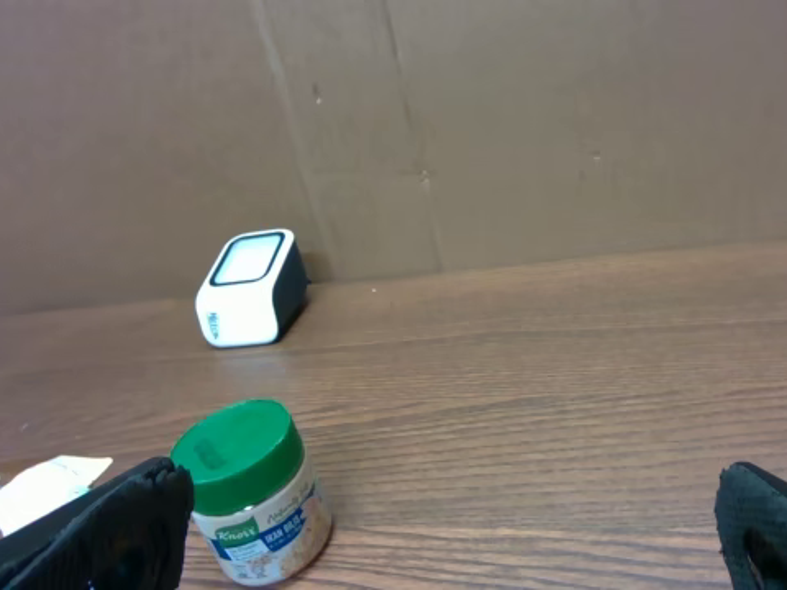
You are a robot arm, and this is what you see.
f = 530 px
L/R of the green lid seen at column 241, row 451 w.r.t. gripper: left
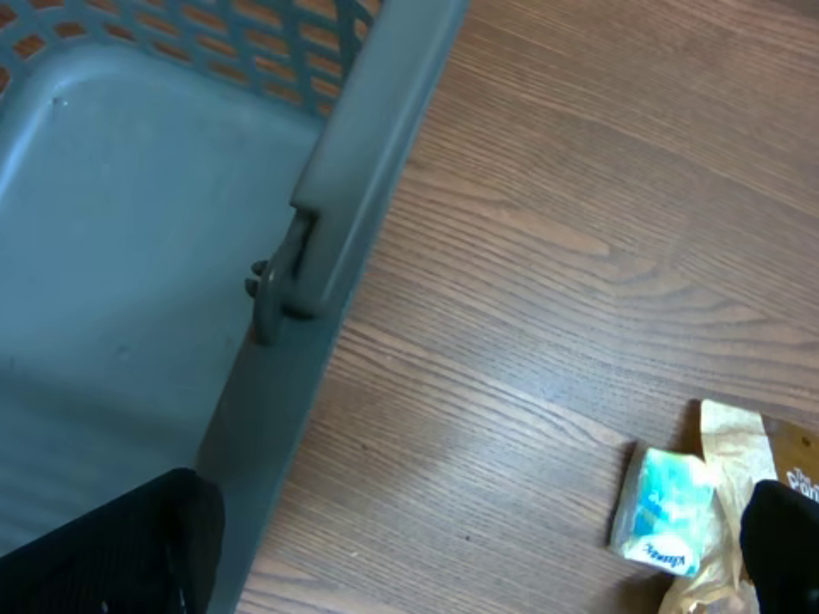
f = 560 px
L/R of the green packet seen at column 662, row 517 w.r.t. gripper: right
